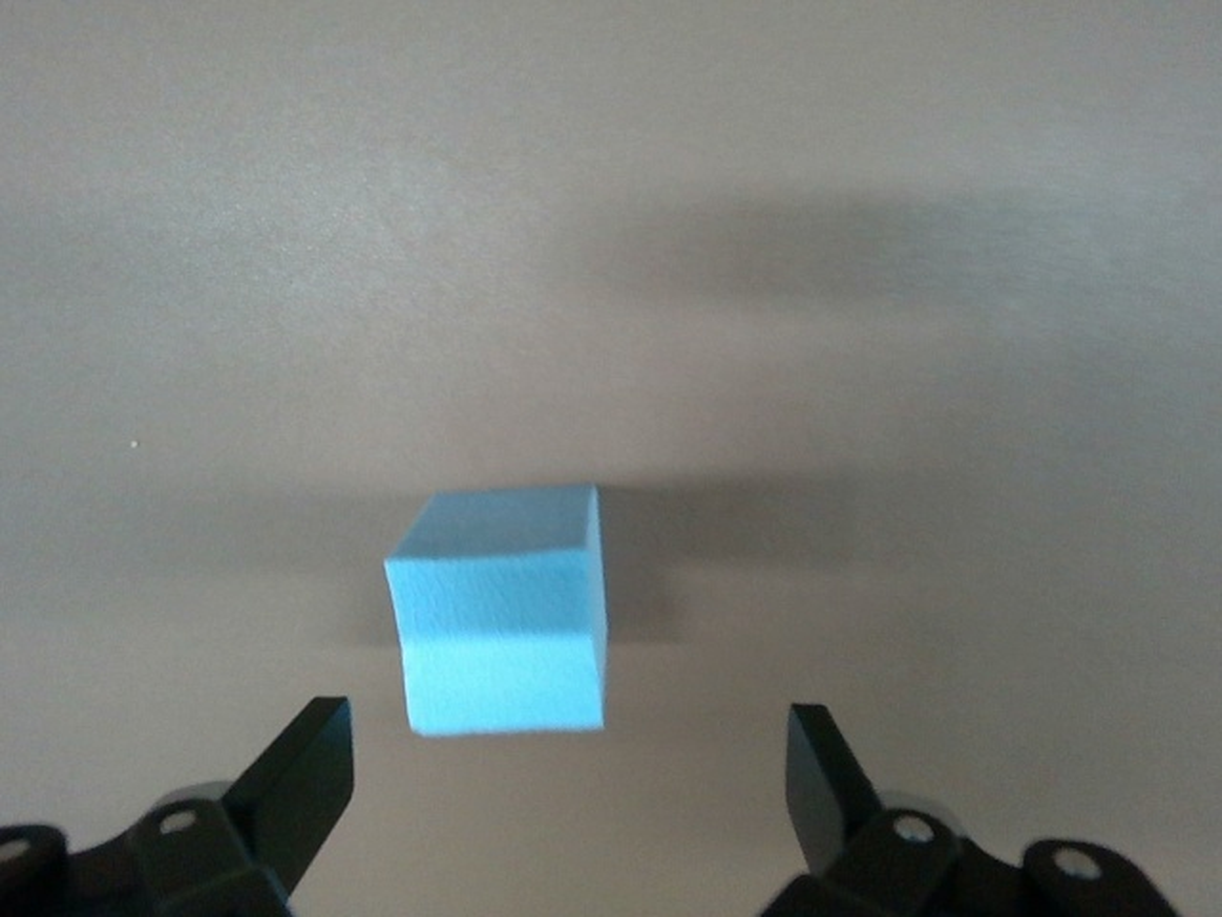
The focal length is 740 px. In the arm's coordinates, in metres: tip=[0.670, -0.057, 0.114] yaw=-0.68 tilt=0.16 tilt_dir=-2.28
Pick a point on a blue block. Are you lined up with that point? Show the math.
Blue block: pixel (501, 610)
Spot straight below the gripper: (581, 638)
Offset right in the picture ≈ -0.023 m
Offset up in the picture ≈ 0.010 m
Picture right, in the arm's axes = (cos(yaw), sin(yaw)) = (cos(-0.68), sin(-0.68)) = (0.778, -0.629)
Picture up, in the arm's axes = (-sin(yaw), cos(yaw)) = (0.629, 0.778)
Move = offset right × picture right + offset up × picture up = -0.023 × (0.778, -0.629) + 0.010 × (0.629, 0.778) = (-0.012, 0.022) m
Target = tip + move = (0.670, -0.057) + (-0.012, 0.022) = (0.658, -0.035) m
Distance to move = √((-0.012)² + 0.022²) = 0.025 m
Lined up (within 0.02 m)? 0.025 ≥ 0.02, so no
